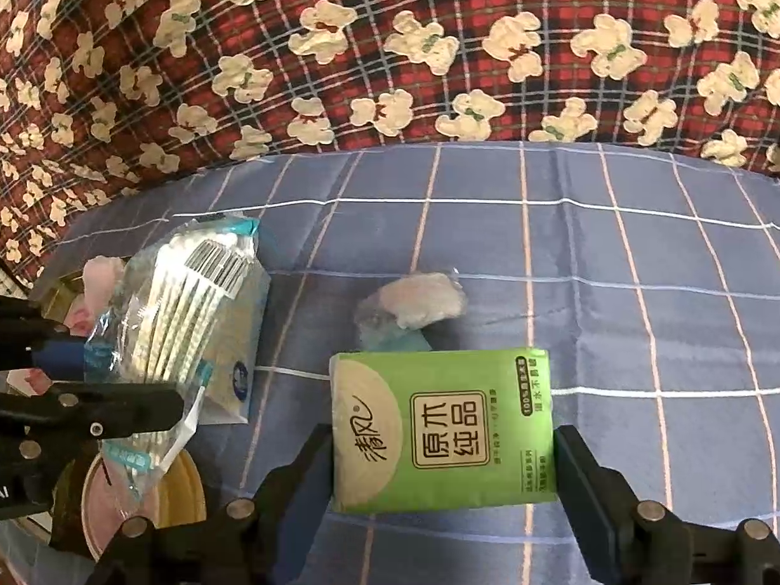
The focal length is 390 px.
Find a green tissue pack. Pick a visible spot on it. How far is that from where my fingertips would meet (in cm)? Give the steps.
Where the fingertips would meet: pixel (446, 436), depth: about 12.9 cm
Green tissue pack: pixel (429, 429), depth: about 10.9 cm
Forward = object depth - fingertip depth = 10.9 - 12.9 = -2.0 cm
Right of the fingertips: about -0.5 cm
Down from the fingertips: about -0.8 cm
Total distance = sqrt(forward^2 + right^2 + down^2) = sqrt((-2.0)^2 + (-0.5)^2 + (-0.8)^2) = 2.2 cm
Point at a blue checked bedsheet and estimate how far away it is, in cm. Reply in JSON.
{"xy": [676, 292], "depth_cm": 27.3}
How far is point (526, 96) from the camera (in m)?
0.357
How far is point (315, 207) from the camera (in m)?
0.366
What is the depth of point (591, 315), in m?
0.269
